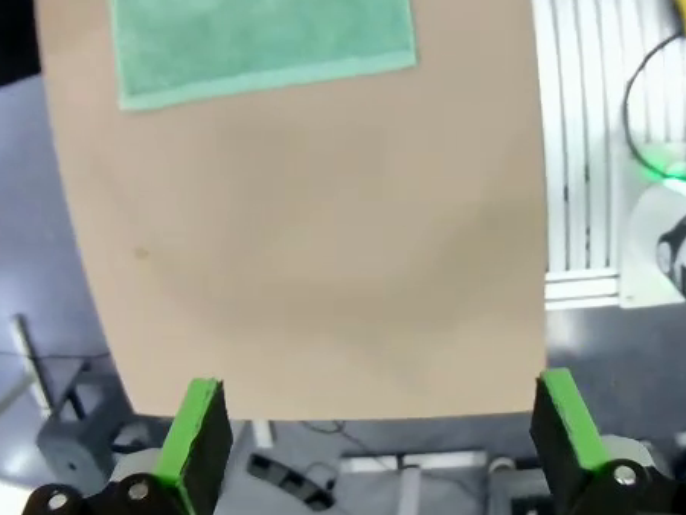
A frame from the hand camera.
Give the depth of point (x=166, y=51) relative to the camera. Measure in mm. 588 mm
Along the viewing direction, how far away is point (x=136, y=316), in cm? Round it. 73 cm
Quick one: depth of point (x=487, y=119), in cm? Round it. 56 cm
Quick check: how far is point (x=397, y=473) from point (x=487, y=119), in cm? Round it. 163 cm
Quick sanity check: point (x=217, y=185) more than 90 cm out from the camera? no
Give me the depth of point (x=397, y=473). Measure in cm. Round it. 190 cm
